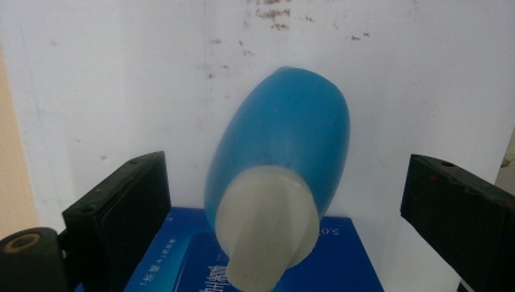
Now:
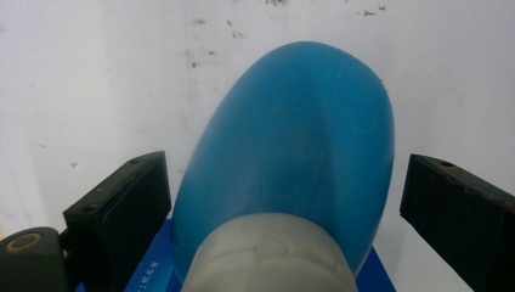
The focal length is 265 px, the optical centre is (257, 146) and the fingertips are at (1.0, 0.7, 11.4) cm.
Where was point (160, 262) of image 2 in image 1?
[178, 239]
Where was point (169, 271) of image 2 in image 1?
[183, 249]
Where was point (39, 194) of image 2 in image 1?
[71, 182]
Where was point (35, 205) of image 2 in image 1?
[68, 192]
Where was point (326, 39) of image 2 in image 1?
[320, 58]
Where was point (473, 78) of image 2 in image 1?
[442, 93]
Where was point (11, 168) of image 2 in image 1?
[50, 159]
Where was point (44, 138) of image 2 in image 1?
[80, 134]
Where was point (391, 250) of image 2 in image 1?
[376, 240]
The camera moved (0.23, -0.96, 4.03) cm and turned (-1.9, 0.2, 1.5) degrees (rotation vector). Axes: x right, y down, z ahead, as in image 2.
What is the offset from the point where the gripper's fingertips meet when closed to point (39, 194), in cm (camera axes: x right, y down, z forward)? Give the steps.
In image 1: (71, 182)
Lens distortion: small
With the camera's turn undone = (71, 182) rotated by (1.9, -0.2, -1.5) degrees = (71, 178)
Parallax in x = 71 - 39 = 32 px
Pixels from centre = 71 - 257 = -186 px
Depth = (focal length * move right - pixels from centre * move ahead) / parallax = (265 * 0.23 - (-186) * 4.03) / 32 = (60.95 - (-749.58)) / 32 = 810.53 / 32 = 25.3 cm
Right of the camera ~ -21.1 cm
Down from the camera ~ 4.6 cm
From the fingertips = (right, down, depth) - fingertips = (-21.1, 4.6, 25.3) - (1.0, 0.7, 11.4) = (-22.1, 3.9, 13.9) cm
If I closed now, would that point be between the fingertips? no
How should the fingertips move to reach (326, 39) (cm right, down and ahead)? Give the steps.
In image 1: (320, 58)
Lens distortion: small
With the camera's turn undone = (320, 58) rotated by (1.9, -0.2, -1.5) degrees = (317, 47)
Parallax in x = 317 - 326 = -9 px, too small to triangulate
Depth ~ 19.9 cm
Right of the camera = (x - centre x) * depth / focal length = (326 - 257) * 19.9 / 265 = 5.2 cm
Down from the camera = (y - centre y) * depth / focal length = (39 - 146) * 19.9 / 265 = -8.0 cm
From the fingertips = (right, down, depth) - fingertips = (5.2, -8.0, 19.9) - (1.0, 0.7, 11.4) = (4.2, -8.7, 8.5) cm
If I closed now, would that point be between the fingertips? no
